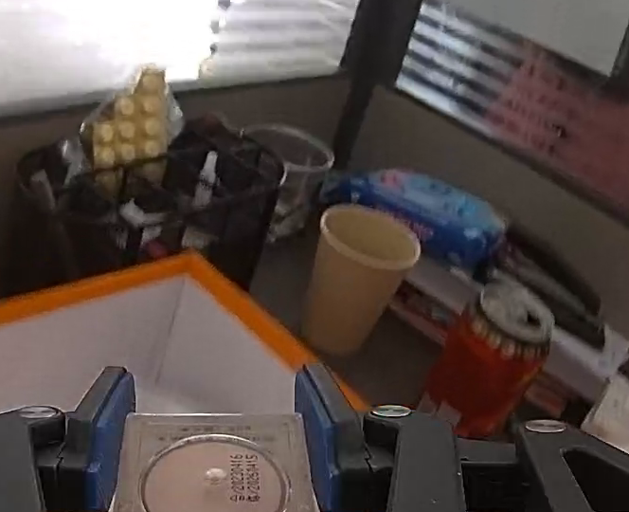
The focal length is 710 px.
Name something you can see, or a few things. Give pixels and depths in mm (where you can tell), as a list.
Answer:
- open orange box [30,333]: 330 mm
- paper cup [357,276]: 488 mm
- red can [490,361]: 425 mm
- black mesh holder [153,200]
- clear plastic cube [215,489]

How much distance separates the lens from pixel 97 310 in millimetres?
357

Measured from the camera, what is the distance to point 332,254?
487mm

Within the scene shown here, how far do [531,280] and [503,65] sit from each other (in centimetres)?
20.9

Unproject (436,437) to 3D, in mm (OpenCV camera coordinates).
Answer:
(18, 26, 100)

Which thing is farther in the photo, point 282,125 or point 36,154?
point 282,125

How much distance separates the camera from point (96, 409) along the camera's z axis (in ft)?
0.362

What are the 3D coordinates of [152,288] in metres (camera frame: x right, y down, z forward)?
(-0.089, 0.018, 0.381)

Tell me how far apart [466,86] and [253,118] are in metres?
0.217

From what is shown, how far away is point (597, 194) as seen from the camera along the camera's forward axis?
0.620 metres

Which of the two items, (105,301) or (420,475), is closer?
(420,475)

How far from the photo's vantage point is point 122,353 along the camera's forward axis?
394 mm

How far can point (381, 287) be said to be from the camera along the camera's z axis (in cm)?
49.6

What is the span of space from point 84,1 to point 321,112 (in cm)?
32.4

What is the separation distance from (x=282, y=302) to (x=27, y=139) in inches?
9.35

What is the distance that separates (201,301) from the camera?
1.291 feet

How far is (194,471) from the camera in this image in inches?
4.74

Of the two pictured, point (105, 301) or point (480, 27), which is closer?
point (105, 301)
